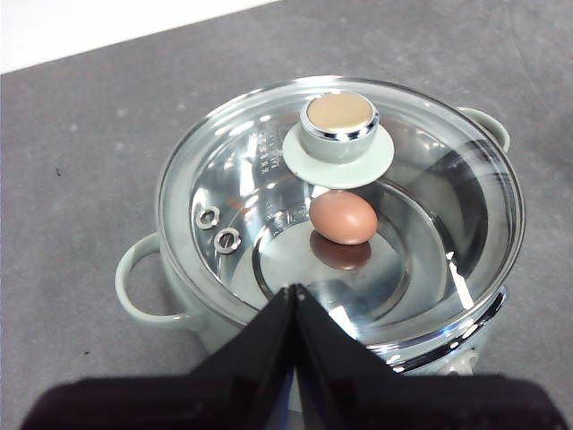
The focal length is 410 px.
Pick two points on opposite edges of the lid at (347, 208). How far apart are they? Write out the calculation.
Real size ~ 23.5 cm
Edge pixels: (161, 181), (521, 234)
Size in the image = sqrt((521 - 161)**2 + (234 - 181)**2) = 364 px
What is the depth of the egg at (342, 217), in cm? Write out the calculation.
Real size ~ 5.2 cm
Edge pixels: (310, 217), (376, 217)
Size in the image = 376 - 310 = 66 px
Distance = focal length * real size / size in the image = 410 * 5.2 / 66 = 32.3 cm
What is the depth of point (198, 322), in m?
0.247
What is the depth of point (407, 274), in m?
0.350
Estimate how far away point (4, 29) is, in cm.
58.3
